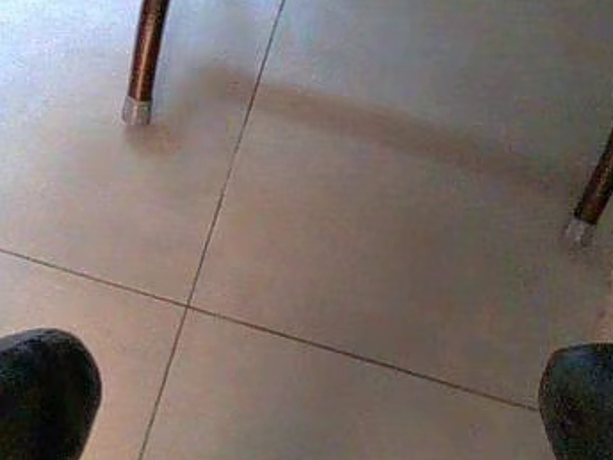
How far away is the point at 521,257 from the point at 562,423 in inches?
23.06

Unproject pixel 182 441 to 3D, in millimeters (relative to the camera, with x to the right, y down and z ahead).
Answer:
(-105, 179, 596)

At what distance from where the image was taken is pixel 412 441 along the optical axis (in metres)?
0.618

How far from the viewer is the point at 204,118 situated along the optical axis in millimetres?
659

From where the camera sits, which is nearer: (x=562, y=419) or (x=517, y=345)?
(x=562, y=419)

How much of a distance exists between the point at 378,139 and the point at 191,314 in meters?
0.231

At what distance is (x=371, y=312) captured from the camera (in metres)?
0.637

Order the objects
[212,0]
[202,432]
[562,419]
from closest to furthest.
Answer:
[562,419] < [202,432] < [212,0]

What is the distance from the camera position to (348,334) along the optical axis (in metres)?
0.631

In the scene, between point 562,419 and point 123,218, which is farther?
point 123,218

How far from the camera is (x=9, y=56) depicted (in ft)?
2.150

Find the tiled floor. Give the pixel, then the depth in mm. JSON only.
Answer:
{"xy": [398, 225], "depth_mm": 656}

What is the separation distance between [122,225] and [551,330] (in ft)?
1.283

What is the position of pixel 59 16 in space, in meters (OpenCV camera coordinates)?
(-0.228, -0.195, 0.667)

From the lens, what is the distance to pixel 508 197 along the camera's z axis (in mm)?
672

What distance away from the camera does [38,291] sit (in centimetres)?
61.2

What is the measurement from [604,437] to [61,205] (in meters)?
0.600

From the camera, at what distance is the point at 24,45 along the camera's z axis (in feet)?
2.161
